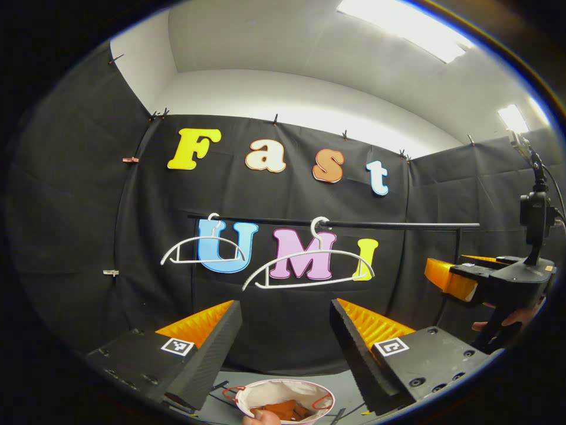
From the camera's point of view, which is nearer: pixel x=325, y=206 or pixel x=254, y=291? Pixel x=254, y=291 is the nearer one.
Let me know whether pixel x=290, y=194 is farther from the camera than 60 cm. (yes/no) Yes.
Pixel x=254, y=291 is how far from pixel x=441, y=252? ~109.9 cm
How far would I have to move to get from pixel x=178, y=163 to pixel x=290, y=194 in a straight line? That's roughly 68.0 cm.
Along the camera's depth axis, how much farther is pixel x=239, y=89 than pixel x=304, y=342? Close to 44.7 cm.
